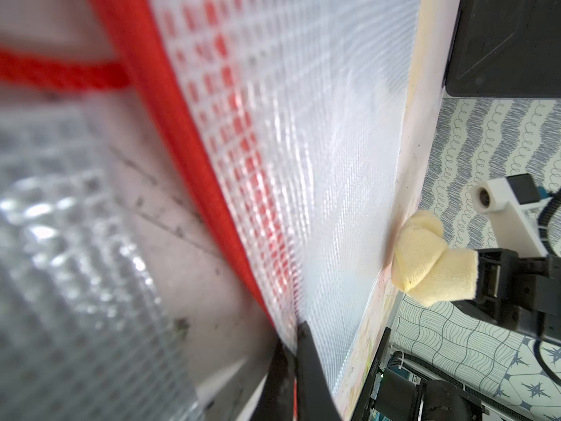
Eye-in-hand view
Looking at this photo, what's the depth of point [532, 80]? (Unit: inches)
About 10.8 inches.
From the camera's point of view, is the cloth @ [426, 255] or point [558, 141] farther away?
Point [558, 141].
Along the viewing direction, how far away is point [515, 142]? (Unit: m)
About 0.399 meters.
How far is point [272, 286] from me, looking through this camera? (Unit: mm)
About 77 millimeters.
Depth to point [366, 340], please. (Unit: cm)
About 27.6 centimeters.
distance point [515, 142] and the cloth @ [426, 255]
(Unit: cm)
About 38.3 centimeters.
